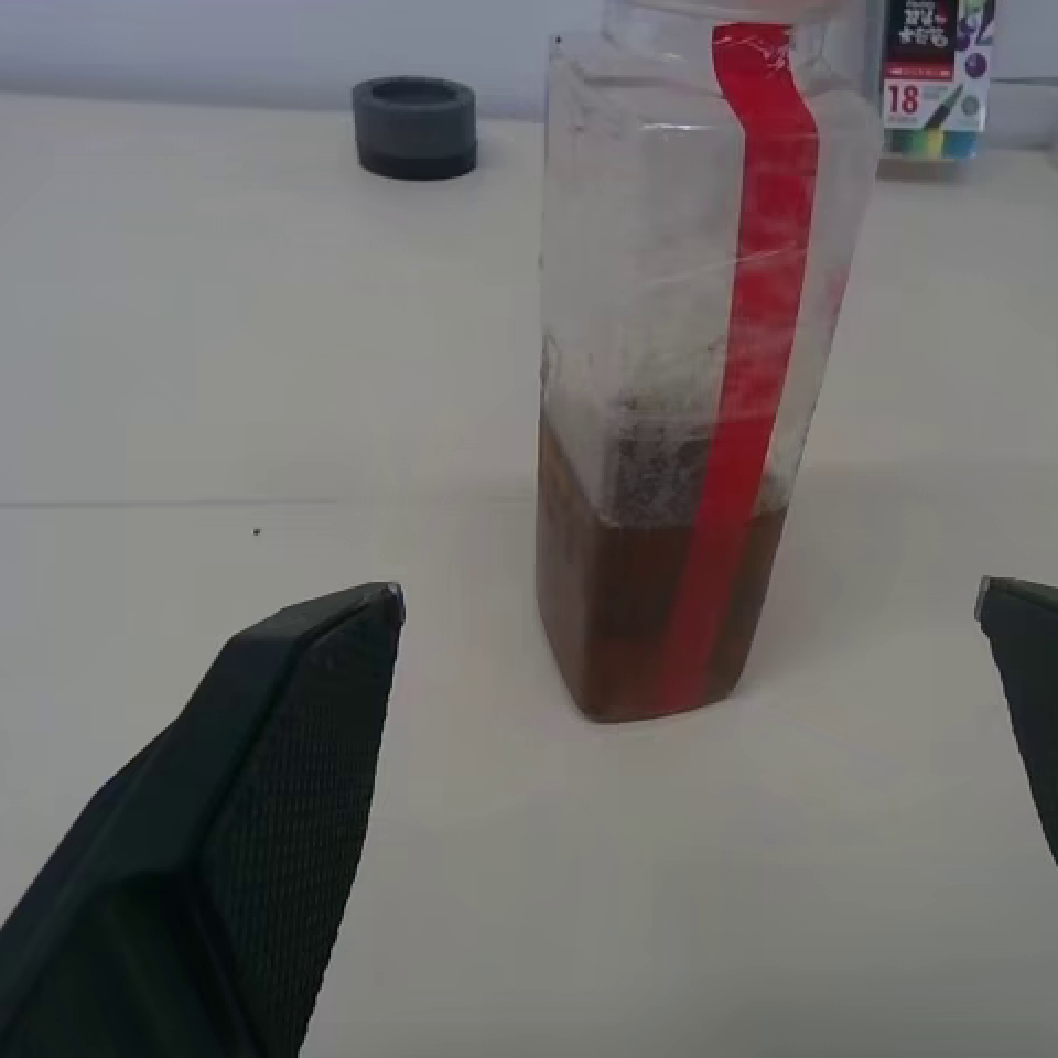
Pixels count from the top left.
in this photo, which way does the red strip have to slide to end up at the cap seen at x=415, y=122: right or left?
Left
Is the width of the cap seen at x=415, y=122 under 0.027m? Return a boolean.
False
Which way, left or right, should the bottle be dragged across the image to reach the cap seen at x=415, y=122?
Left
Would a robot that picked up the red strip and carried it to the cap seen at x=415, y=122 need to move it farther from the camera or closer to the camera?
Farther
With respect to the bottle, where is the cap seen at x=415, y=122 in depth from the camera: closer or farther?
Farther
